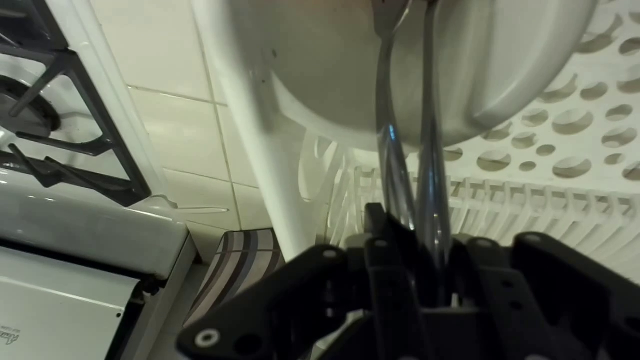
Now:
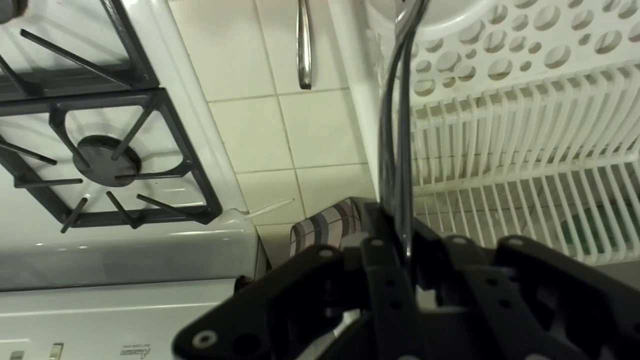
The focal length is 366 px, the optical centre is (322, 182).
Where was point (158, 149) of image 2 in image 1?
[82, 109]
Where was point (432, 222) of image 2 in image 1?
hidden
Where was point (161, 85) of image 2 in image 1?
[70, 47]
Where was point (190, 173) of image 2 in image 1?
[110, 150]
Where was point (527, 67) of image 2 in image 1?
[530, 167]
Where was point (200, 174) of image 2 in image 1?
[123, 154]
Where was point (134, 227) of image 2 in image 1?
[45, 185]
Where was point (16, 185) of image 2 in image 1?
out of view
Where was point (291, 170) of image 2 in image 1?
[228, 182]
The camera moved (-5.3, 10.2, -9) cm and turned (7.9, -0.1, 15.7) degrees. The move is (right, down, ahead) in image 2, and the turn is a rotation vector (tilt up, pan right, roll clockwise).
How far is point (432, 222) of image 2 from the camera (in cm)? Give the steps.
Same point in image 1: hidden, so can't triangulate
Depth ≈ 55.9 cm
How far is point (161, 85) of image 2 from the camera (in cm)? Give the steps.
Same point in image 1: (70, 47)
Lens distortion: small
Corrected for the turn = (70, 47) rotated by (-7.9, 0.1, -15.7) degrees = (58, 171)
Parallax in x = 58 - 161 = -103 px
Pixels from centre = 58 - 322 = -264 px
Depth = (focal length * move right - pixels from centre * move ahead) / parallax = (366 * (-5.3) - (-264) * (-9)) / (-103) = (-1939.8 - 2376) / (-103) = -4315.8 / (-103) = 41.9 cm
